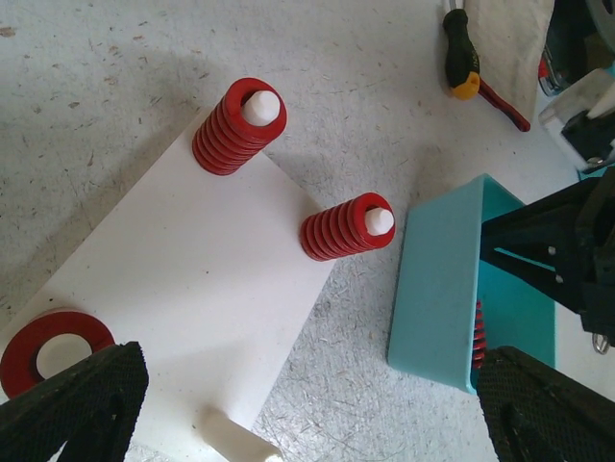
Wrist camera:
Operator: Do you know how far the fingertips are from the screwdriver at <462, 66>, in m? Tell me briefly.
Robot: From the end effector fingertips to the screwdriver at <462, 66> it is 0.369 meters.
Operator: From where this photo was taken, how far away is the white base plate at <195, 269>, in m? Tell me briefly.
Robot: The range from the camera to the white base plate at <195, 269> is 0.194 meters.
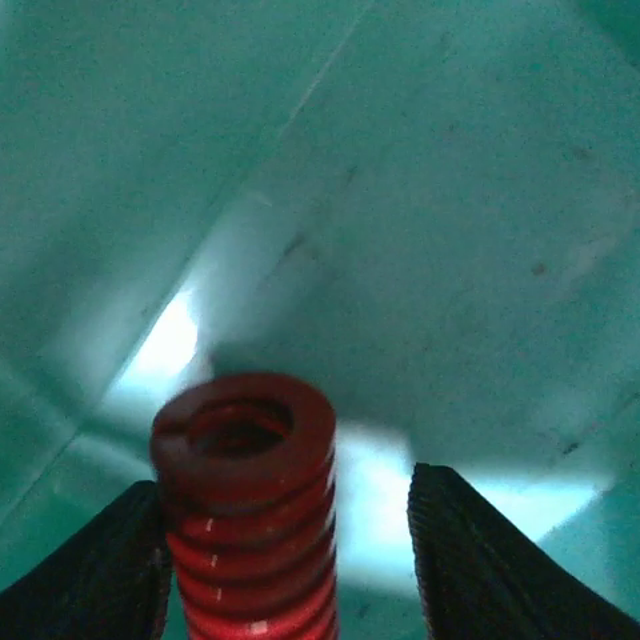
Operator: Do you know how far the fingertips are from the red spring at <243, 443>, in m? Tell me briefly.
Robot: From the end effector fingertips to the red spring at <243, 443> it is 0.015 meters.
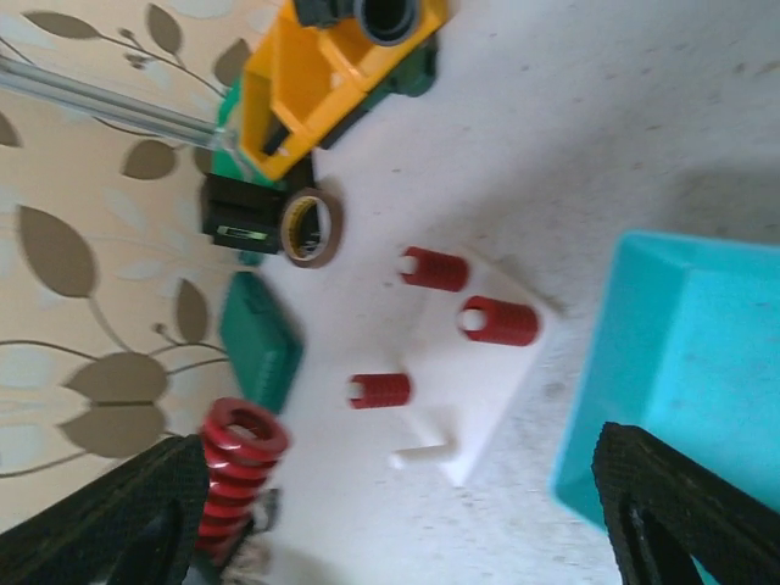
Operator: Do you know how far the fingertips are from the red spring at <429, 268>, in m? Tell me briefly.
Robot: From the end effector fingertips to the red spring at <429, 268> it is 0.272 meters.
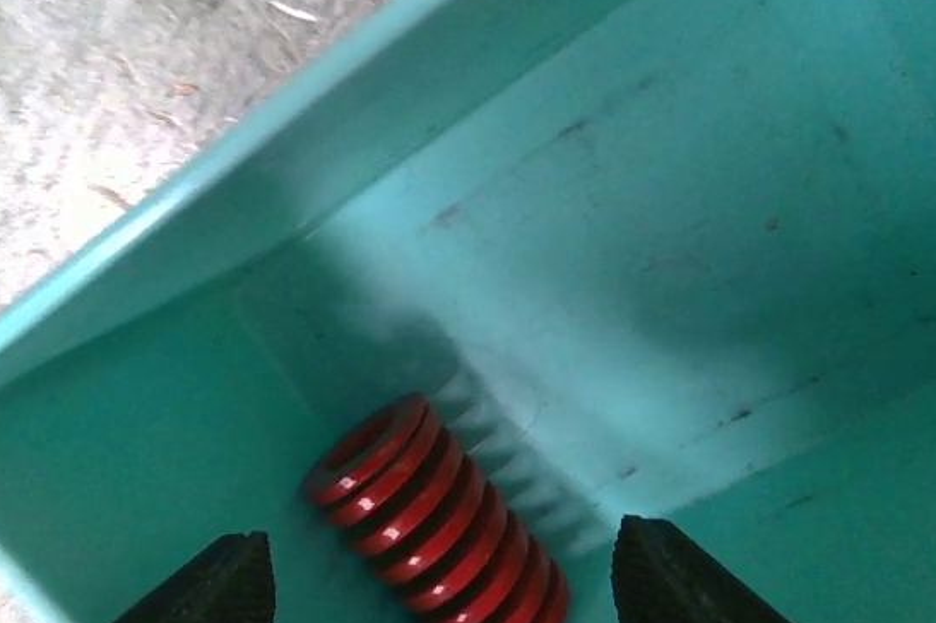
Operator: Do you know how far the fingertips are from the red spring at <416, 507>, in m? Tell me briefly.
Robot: From the end effector fingertips to the red spring at <416, 507> it is 0.020 meters.
